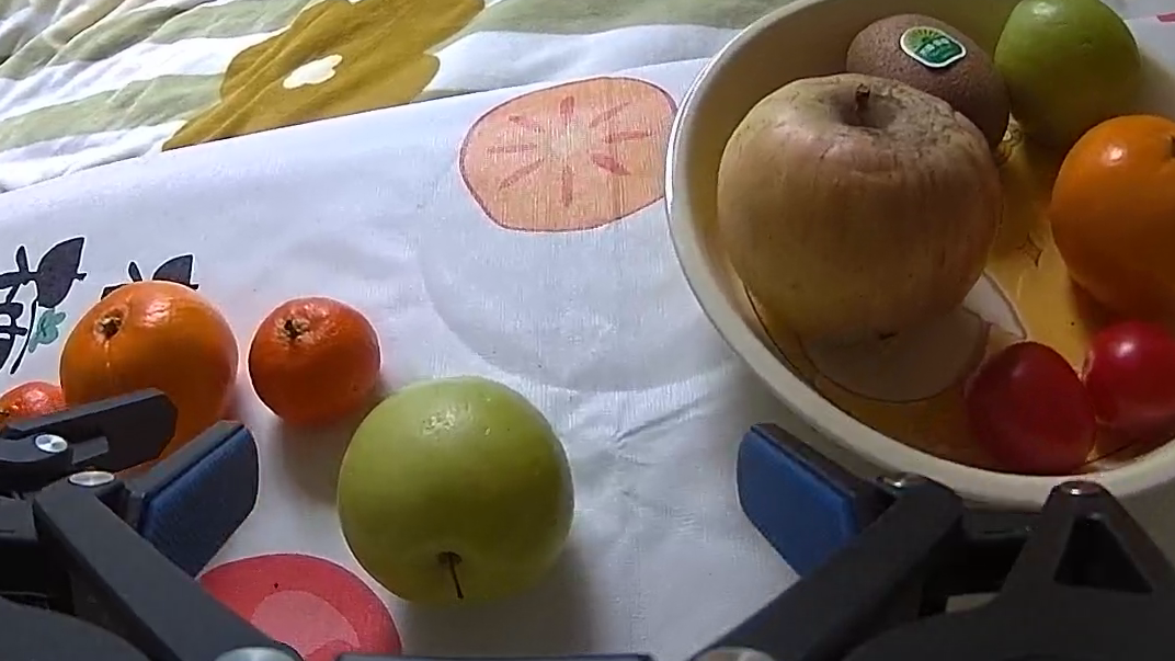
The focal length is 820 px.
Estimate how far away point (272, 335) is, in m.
0.228
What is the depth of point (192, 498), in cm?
10.4
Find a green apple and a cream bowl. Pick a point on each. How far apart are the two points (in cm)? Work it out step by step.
Green apple: pixel (455, 489), depth ~ 16.9 cm
Cream bowl: pixel (700, 220), depth ~ 21.6 cm
Difference across the image ~ 8.7 cm
Depth difference = 21.6 - 16.9 = 4.7 cm
Total distance = sqrt(difference across the image**2 + depth difference**2) = sqrt(8.7**2 + 4.7**2) = 9.9 cm
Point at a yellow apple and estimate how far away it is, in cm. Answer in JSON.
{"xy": [852, 206], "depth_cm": 16.7}
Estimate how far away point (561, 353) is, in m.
0.237
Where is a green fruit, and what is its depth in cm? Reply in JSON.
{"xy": [1068, 63], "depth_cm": 20.6}
